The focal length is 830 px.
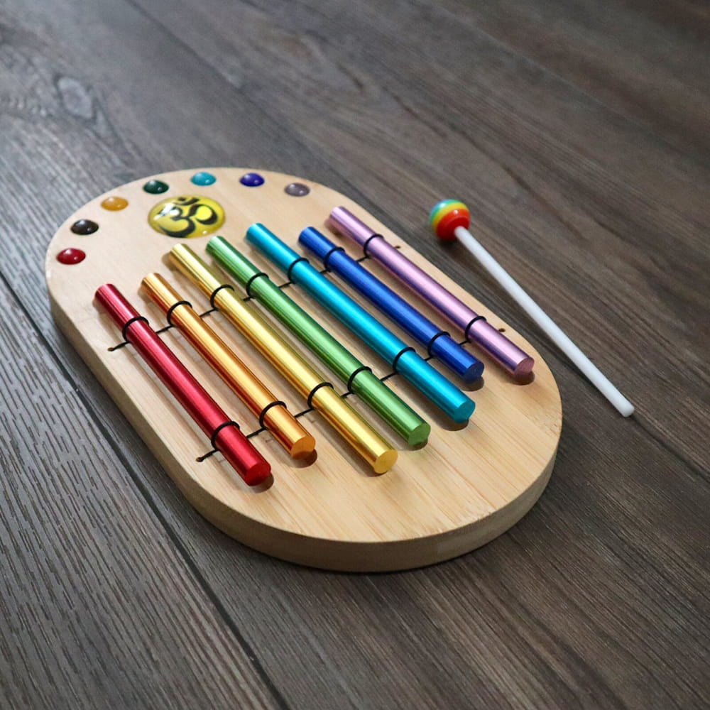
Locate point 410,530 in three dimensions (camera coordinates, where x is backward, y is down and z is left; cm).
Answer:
(-48, 10, -3)

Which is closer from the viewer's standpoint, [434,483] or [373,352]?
[434,483]

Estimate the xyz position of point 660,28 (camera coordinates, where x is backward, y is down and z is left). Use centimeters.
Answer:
(-110, -43, -40)

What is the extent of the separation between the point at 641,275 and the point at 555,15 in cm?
55

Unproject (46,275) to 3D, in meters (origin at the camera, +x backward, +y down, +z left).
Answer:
(-0.63, -0.06, 0.24)

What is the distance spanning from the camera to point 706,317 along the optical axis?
2.27ft

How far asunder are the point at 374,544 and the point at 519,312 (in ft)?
0.91

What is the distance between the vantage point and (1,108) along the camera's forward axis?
88cm

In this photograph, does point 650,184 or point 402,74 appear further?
point 402,74

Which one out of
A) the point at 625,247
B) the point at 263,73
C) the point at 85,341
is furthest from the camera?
the point at 263,73

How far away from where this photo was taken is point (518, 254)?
0.74 m

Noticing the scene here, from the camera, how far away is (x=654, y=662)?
458mm

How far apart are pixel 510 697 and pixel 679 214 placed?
1.74 feet

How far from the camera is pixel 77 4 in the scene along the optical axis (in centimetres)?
106

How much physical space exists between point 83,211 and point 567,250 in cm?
42

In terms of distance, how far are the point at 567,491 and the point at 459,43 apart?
2.29 feet

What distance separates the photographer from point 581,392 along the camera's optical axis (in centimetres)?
61

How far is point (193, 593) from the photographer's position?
483 millimetres

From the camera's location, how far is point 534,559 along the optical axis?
50 centimetres

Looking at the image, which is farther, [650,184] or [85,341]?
[650,184]

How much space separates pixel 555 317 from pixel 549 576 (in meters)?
0.25

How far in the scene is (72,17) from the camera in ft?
3.42

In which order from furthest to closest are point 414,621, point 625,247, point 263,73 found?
point 263,73, point 625,247, point 414,621
